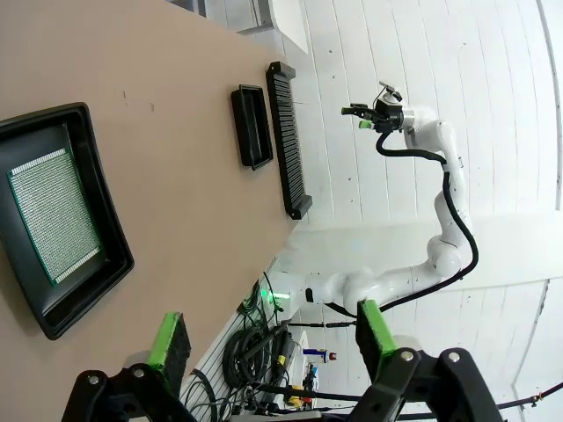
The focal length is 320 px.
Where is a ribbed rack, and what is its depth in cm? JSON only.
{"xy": [289, 140], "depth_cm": 98.1}
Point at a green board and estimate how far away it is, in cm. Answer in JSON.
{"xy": [52, 215], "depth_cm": 25.4}
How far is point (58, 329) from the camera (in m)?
0.23
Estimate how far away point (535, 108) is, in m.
1.54
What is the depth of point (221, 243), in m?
0.58
